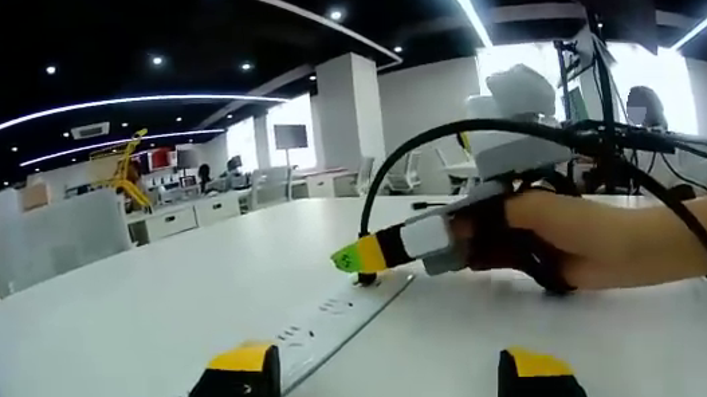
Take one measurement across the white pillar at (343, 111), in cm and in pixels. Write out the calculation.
Physical size ≈ 103.6 cm
Edge pixels: (313, 114), (380, 108)
Size in the image = √((380 - 313)² + (114 - 108)²) = 67 px
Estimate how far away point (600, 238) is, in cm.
14.3
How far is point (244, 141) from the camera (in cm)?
572.9
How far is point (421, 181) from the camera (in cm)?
463.6
